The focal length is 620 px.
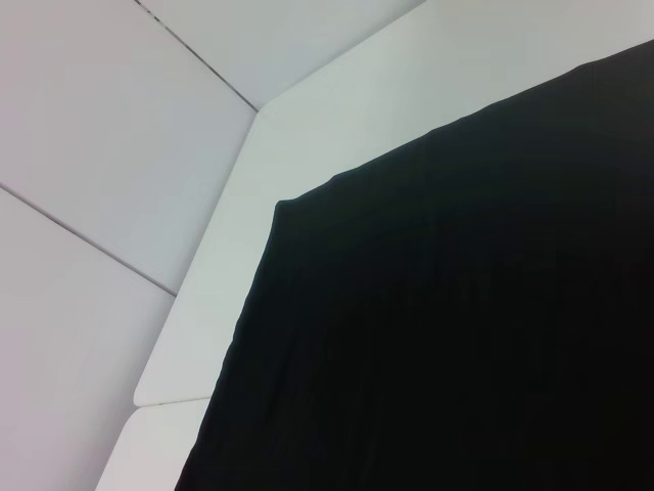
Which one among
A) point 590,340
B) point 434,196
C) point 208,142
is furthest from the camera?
point 208,142

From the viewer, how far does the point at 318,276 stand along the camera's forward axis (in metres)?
0.68

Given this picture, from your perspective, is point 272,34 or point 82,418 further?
point 272,34

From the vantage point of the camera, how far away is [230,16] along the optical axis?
0.97 meters

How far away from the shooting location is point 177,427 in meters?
0.72

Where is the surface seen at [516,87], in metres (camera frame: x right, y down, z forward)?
(0.185, -0.161, 0.629)

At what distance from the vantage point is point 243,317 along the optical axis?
0.74 metres

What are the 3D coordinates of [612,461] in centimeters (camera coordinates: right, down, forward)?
(16.0, 12.3, 35.8)

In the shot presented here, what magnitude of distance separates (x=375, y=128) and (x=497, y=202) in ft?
0.92

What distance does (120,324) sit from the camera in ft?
2.86

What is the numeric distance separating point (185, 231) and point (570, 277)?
2.174 ft

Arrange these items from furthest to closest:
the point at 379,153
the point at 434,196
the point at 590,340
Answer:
the point at 379,153, the point at 434,196, the point at 590,340

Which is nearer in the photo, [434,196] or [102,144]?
[434,196]

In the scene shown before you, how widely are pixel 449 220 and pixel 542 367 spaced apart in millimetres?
191

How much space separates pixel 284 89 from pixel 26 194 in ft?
1.51

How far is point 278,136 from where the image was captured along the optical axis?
3.270 ft

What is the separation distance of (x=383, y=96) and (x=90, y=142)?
16.57 inches

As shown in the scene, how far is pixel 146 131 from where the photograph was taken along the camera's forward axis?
955mm

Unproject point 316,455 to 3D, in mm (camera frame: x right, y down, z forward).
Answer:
(-14, 177, 528)

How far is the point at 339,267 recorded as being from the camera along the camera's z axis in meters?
0.66

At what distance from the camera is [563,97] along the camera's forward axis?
0.57 meters

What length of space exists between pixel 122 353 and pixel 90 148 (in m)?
0.29

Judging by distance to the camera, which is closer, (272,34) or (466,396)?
(466,396)
